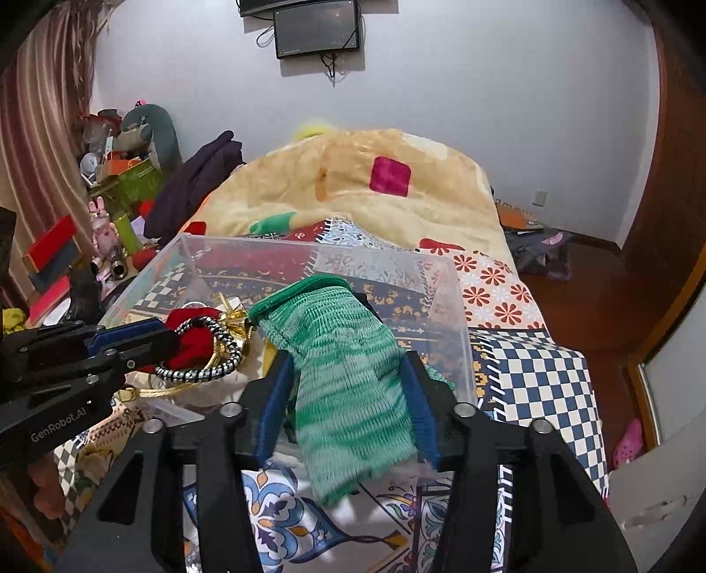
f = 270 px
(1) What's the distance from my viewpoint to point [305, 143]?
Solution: approximately 593 mm
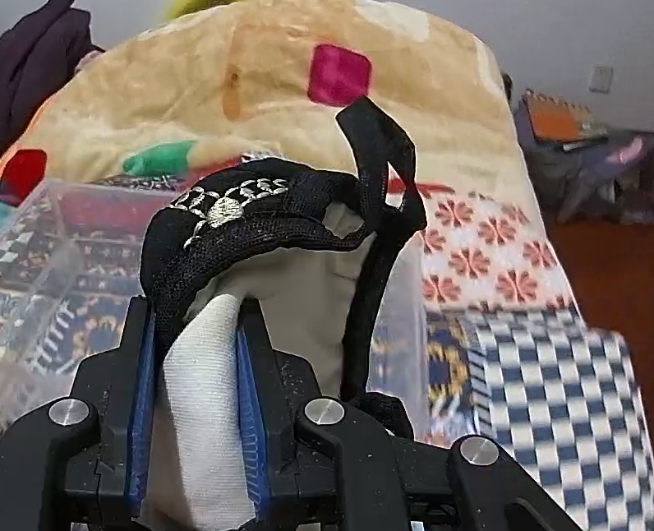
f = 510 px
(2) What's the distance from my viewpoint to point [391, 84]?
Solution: approximately 666 mm
